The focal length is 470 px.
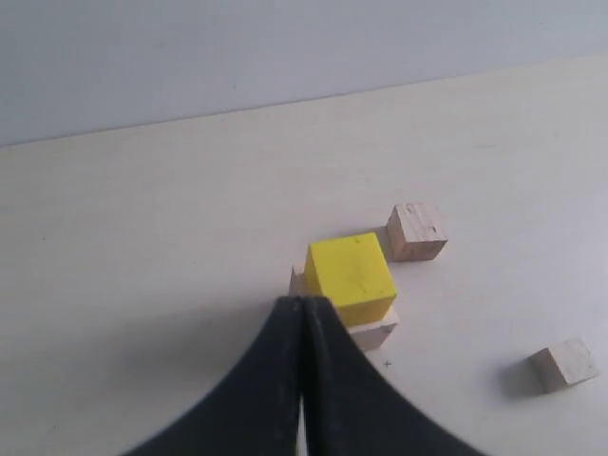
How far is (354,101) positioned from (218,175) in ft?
0.790

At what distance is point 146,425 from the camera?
1.425 ft

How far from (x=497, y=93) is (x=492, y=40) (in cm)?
8.6

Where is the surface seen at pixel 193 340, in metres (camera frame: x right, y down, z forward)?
(-0.111, 0.137, 0.481)

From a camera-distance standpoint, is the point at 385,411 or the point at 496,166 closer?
the point at 385,411

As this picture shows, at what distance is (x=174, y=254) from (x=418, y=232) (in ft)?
0.907

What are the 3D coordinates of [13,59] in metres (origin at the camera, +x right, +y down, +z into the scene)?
(-0.304, -0.156, 0.498)

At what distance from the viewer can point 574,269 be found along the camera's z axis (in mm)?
571

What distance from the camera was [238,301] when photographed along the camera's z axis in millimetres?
509

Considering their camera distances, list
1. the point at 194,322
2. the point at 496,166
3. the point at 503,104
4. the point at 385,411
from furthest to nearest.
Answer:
the point at 503,104, the point at 496,166, the point at 194,322, the point at 385,411

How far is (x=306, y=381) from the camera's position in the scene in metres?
0.100

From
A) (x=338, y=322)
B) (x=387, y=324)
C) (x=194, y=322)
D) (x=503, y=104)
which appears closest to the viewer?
(x=338, y=322)

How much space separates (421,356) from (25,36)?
1.719 feet

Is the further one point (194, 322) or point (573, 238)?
point (573, 238)

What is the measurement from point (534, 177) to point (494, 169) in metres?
0.055

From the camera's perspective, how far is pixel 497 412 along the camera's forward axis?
470 mm

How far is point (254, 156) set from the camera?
2.046 feet

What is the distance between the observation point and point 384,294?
14.84 inches

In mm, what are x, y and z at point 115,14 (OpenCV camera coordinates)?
(-193, -199, 488)

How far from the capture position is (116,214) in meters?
0.556

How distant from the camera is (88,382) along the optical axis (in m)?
0.451

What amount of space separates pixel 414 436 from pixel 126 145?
2.010ft

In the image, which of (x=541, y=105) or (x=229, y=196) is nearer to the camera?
(x=229, y=196)
